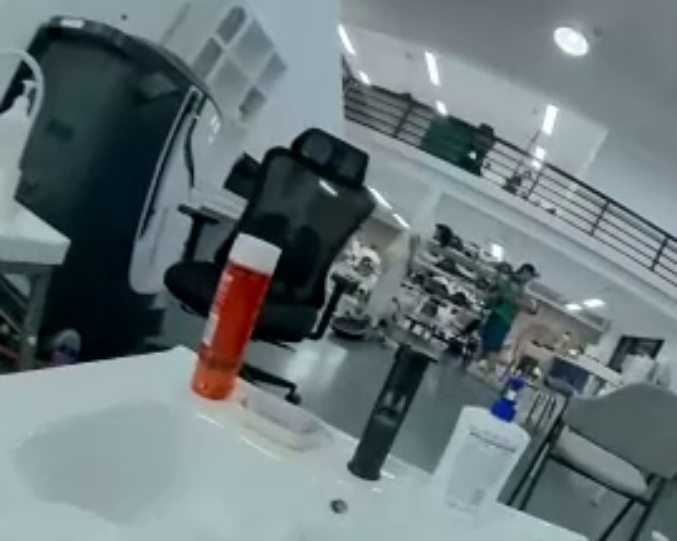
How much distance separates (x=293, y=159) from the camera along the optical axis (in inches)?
71.94

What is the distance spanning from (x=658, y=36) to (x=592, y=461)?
6102 millimetres

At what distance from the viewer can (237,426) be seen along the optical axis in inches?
19.33

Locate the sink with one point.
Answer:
[142,522]

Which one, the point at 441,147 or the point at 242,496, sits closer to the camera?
the point at 242,496

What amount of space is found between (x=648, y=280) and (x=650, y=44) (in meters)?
3.701

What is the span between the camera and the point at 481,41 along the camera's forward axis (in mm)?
5953

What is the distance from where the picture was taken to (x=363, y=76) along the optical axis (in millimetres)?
7447

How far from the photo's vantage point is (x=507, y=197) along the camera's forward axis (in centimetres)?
581.8

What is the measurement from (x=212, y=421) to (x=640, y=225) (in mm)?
6840

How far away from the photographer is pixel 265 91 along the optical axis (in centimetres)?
350.3

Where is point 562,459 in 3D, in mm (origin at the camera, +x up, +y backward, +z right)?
(-667, -1076, 757)

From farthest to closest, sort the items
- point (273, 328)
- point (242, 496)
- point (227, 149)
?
point (227, 149) → point (273, 328) → point (242, 496)

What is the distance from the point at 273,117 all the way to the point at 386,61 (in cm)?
426.6

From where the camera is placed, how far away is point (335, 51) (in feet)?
13.771

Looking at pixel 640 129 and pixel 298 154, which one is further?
pixel 640 129

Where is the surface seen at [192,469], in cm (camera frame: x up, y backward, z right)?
(-19.0, -38.8, -16.5)

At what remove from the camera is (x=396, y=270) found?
13.892 ft
